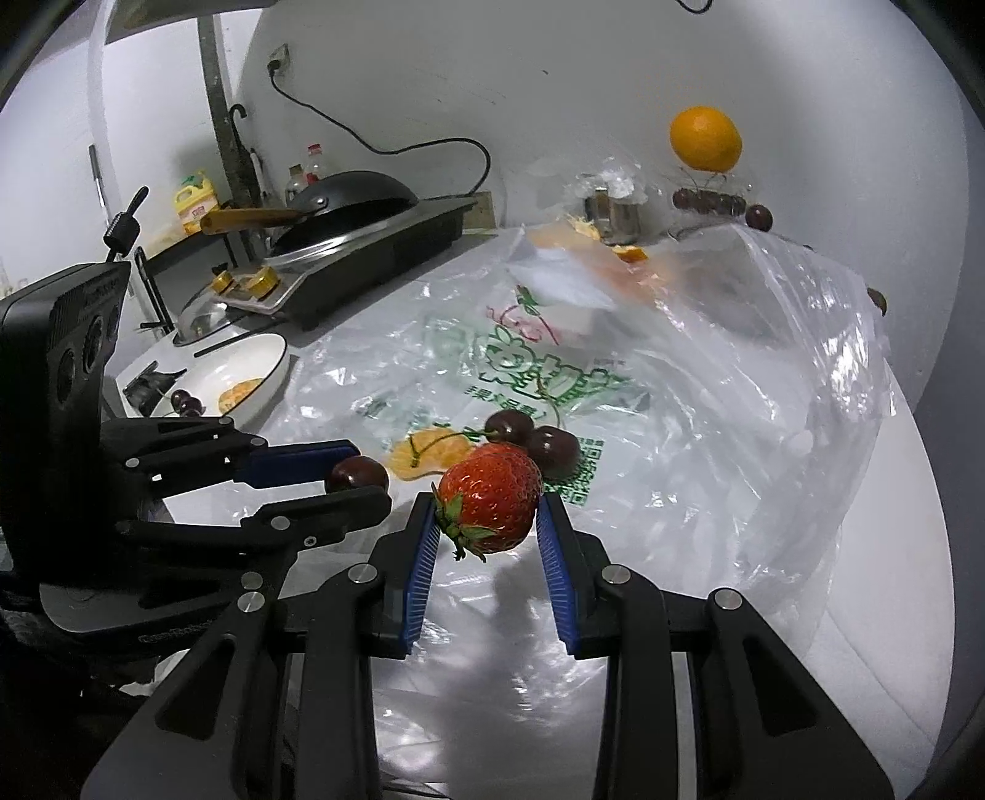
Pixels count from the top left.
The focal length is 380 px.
Now determine: the wooden handle located at <223, 220> or the red strawberry located at <487, 495>, which is farther from the camera?
wooden handle
Grasp planning: width of the red strawberry located at <487, 495>? (Unit: inches)
1.4
